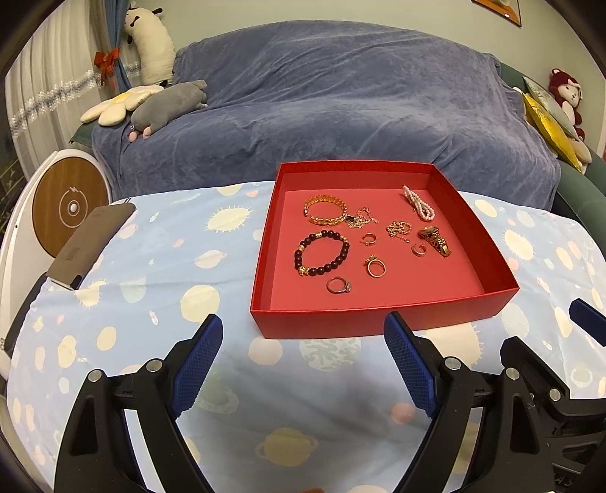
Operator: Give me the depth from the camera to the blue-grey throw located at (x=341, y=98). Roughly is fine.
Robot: 83 centimeters
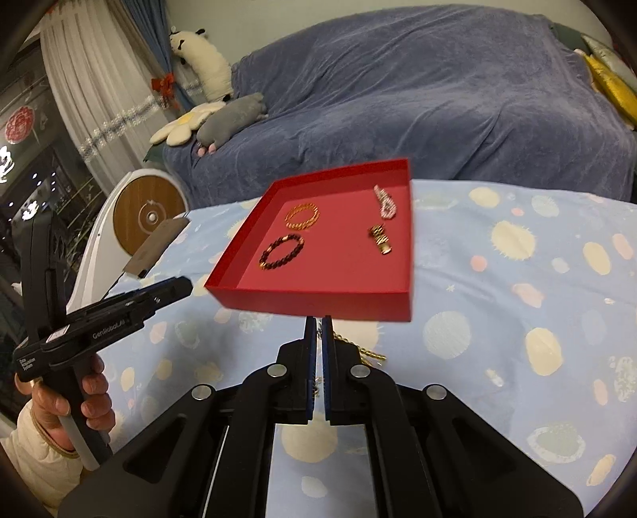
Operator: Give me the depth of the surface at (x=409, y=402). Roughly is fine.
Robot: 7 centimeters
